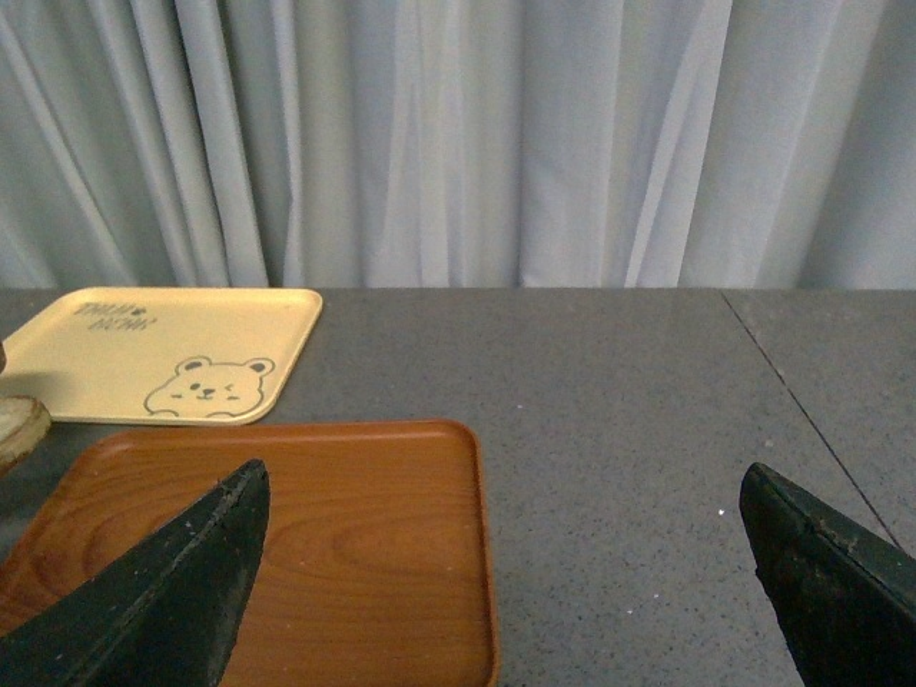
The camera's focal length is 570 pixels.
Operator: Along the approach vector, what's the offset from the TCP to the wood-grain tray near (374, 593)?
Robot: Something like 15.0 cm.
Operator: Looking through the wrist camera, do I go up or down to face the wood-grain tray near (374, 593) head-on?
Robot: The gripper should go down.
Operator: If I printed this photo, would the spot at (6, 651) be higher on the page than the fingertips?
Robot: No.
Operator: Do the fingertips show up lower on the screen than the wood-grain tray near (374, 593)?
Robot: No.
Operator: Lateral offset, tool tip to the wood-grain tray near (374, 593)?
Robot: Best guess: 6.0 cm left.
